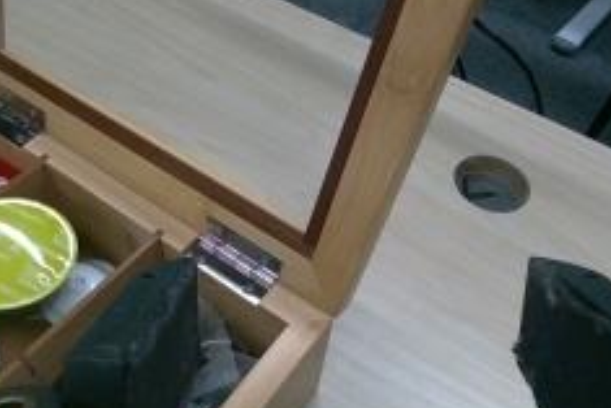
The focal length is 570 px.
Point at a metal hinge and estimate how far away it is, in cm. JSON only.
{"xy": [232, 258], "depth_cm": 23.0}
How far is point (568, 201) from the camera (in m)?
0.365
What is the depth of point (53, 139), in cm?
26.0
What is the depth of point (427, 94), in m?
0.167
